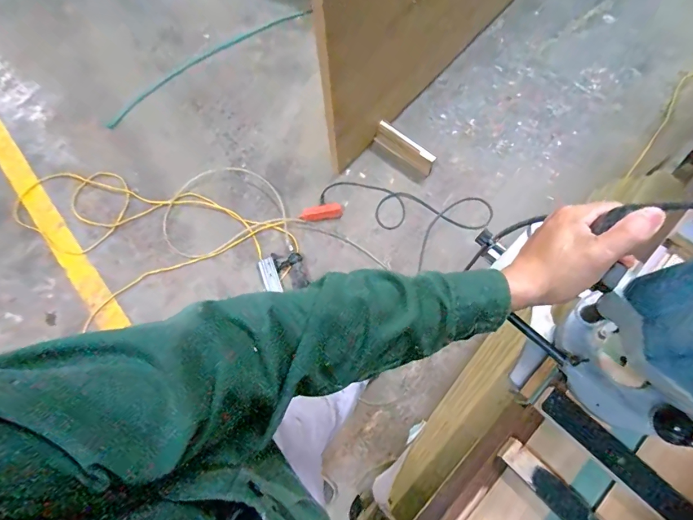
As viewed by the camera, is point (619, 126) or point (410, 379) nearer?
point (410, 379)

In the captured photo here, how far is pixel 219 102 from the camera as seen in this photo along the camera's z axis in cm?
179.4

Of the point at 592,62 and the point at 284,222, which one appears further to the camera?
the point at 592,62

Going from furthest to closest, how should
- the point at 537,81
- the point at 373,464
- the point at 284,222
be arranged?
the point at 537,81 → the point at 284,222 → the point at 373,464

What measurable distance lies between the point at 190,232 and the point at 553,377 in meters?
1.38

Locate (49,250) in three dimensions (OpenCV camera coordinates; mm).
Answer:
(-1185, -39, 1455)

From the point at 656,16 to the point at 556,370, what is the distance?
196.3 centimetres

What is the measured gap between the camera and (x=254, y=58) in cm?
178.3

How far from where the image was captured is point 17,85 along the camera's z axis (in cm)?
173.8

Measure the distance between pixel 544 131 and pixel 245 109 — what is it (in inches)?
55.53

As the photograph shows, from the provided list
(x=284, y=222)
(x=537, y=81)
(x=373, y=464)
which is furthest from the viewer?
(x=537, y=81)

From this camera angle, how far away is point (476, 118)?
1.59m

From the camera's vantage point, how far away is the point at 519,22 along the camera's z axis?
1.72 metres

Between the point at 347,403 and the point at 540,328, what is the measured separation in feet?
2.33

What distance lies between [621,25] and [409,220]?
1.34 meters

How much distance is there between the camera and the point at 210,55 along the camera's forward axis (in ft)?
5.76

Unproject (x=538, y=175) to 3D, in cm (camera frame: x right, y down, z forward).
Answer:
(78.1, -34.6, 148.4)

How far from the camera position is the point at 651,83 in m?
1.55

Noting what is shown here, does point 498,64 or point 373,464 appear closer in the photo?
point 373,464

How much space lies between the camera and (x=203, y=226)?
4.809ft

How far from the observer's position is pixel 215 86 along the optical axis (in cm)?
176.7

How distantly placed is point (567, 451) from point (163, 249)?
147.0 cm

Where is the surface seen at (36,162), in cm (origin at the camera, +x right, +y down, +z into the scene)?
(-139.4, -43.7, 163.8)
